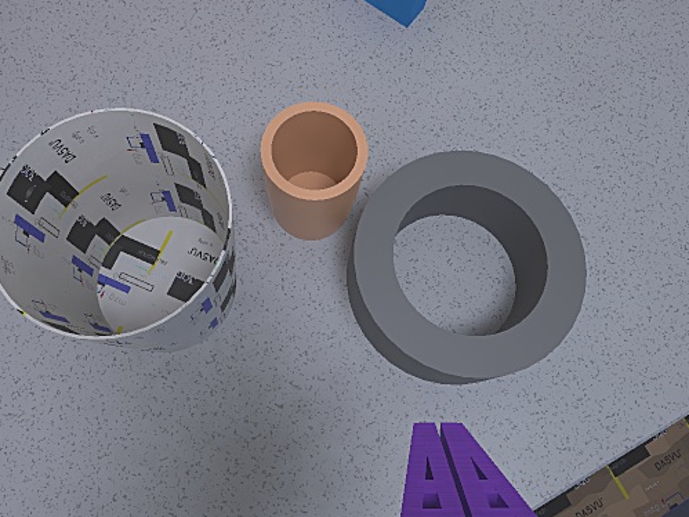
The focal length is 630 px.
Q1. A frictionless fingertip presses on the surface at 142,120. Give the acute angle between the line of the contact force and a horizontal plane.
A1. 3°.

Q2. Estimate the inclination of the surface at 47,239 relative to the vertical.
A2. 4°.

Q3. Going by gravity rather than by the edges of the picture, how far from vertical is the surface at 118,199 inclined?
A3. 4°.

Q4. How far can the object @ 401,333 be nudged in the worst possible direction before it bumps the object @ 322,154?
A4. 7 mm.

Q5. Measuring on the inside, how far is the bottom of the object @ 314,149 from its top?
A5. 70 mm.

